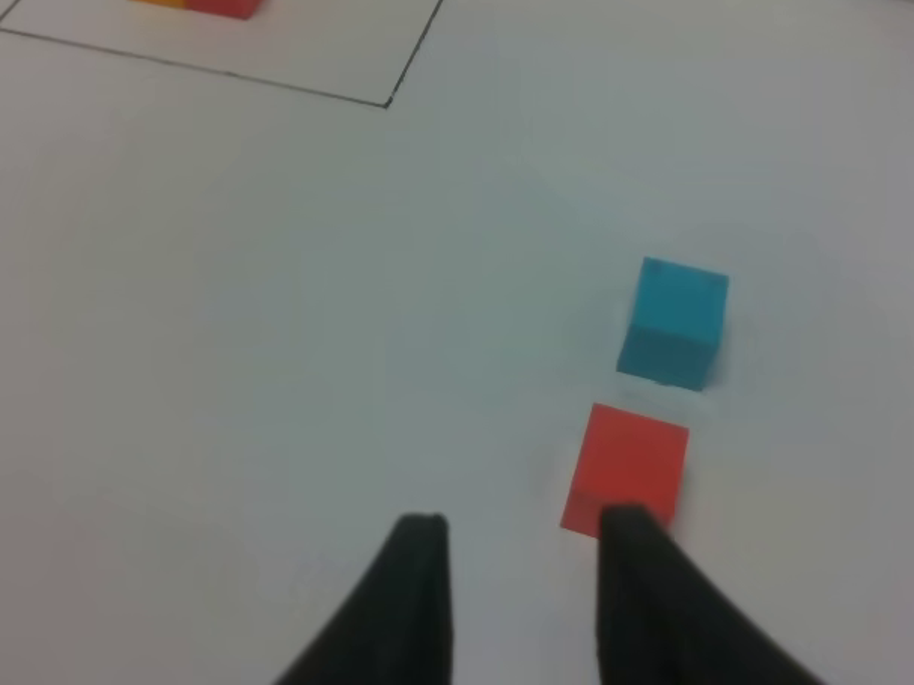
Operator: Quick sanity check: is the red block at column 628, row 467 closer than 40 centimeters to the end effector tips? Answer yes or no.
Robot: Yes.
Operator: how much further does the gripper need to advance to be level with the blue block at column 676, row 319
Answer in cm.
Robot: 27.0 centimeters in the pointing direction.
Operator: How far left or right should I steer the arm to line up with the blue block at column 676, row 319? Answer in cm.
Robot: It comes to 9.0 centimeters right.
